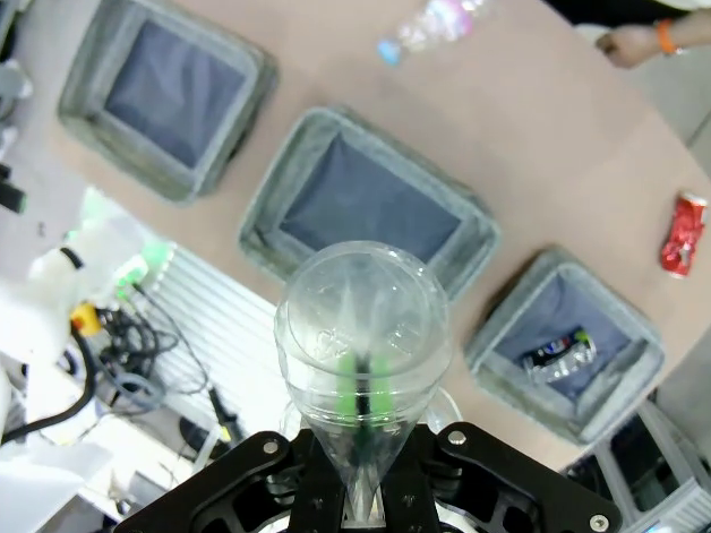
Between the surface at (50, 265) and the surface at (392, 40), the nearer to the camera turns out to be the surface at (392, 40).
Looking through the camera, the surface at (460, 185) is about 21.2 inches away.
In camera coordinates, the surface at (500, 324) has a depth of 21.4 inches.
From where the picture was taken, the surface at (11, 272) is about 69.7 inches away.
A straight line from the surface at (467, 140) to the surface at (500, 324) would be 9.9 inches long.
